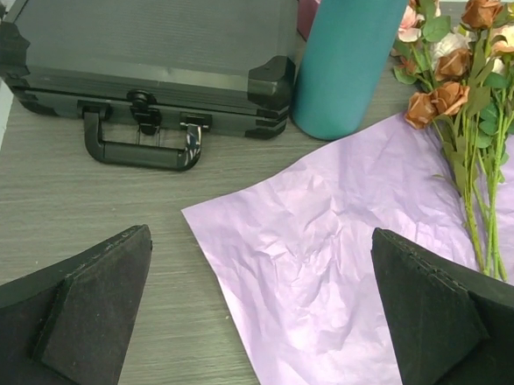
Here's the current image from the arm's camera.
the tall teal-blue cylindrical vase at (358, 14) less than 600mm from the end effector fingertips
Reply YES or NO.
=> YES
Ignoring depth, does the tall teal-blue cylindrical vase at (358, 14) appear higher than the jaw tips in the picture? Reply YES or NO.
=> YES
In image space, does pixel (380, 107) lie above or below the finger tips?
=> above
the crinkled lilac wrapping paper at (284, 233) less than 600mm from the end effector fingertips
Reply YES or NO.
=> YES
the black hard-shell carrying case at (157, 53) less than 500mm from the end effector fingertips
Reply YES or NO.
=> YES
